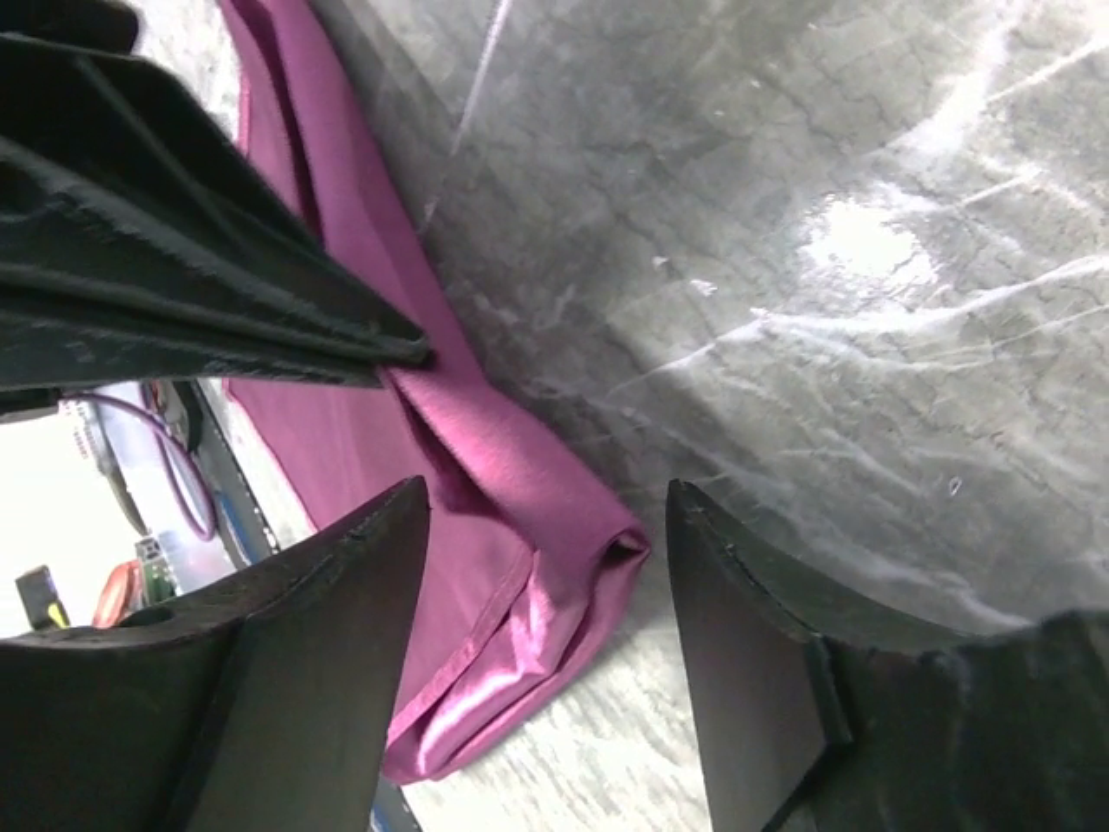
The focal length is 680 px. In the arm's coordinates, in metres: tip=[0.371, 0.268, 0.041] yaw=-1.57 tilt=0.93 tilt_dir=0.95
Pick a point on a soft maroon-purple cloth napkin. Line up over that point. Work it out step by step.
Soft maroon-purple cloth napkin: at (491, 676)
Going straight down, the gripper lands at: (621, 462)
Offset right in the image ≈ -0.043 m
Offset up in the image ≈ -0.089 m
Image right, in the arm's axes = (cos(yaw), sin(yaw)) = (cos(-1.57), sin(-1.57)) = (0.001, -1.000)
Image up, in the arm's axes = (-sin(yaw), cos(yaw)) = (1.000, 0.001)
Move = offset right × image right + offset up × image up = -0.043 × (0.001, -1.000) + (-0.089) × (1.000, 0.001) = (-0.089, 0.043) m
Goal = tip + move = (0.371, 0.268) + (-0.089, 0.043) = (0.282, 0.311) m
Distance to move = √((-0.089)² + 0.043²) = 0.099 m
Lined up already (within 0.02 m)? 0.099 ≥ 0.02, so no
